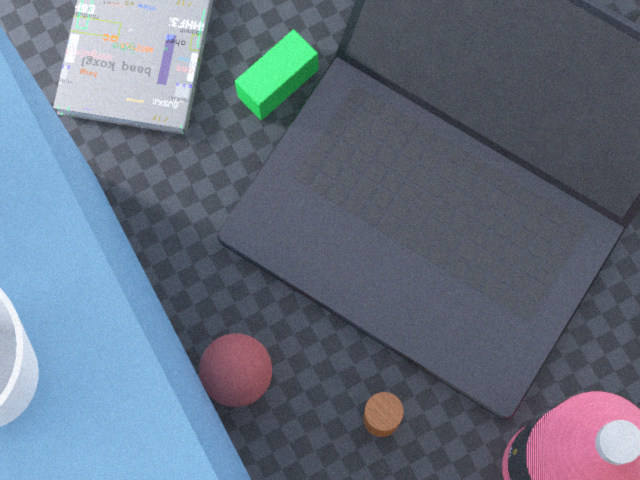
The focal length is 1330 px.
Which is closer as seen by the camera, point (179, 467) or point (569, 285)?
point (179, 467)

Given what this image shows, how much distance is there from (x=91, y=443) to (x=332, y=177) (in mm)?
611

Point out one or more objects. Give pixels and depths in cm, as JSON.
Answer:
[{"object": "ball", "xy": [235, 370], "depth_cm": 118.6}, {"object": "laptop", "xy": [456, 182], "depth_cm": 127.9}]

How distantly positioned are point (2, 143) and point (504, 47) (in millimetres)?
586

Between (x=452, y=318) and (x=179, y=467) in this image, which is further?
(x=452, y=318)

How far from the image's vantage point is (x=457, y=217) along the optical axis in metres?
1.27

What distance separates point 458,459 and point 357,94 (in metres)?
0.36

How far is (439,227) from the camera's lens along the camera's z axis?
4.163ft

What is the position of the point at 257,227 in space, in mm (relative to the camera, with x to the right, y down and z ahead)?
(-60, -12, 1271)

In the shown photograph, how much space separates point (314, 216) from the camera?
4.178ft

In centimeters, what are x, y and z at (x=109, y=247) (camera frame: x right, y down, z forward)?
(-13.2, 0.5, 83.4)

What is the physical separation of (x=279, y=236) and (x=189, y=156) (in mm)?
122

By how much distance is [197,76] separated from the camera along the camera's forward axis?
1.32 meters

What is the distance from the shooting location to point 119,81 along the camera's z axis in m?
1.30

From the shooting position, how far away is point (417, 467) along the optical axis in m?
1.23

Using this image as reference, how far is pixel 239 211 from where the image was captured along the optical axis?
1.27 metres

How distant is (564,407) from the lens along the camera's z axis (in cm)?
100.4

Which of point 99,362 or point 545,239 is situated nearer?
point 99,362
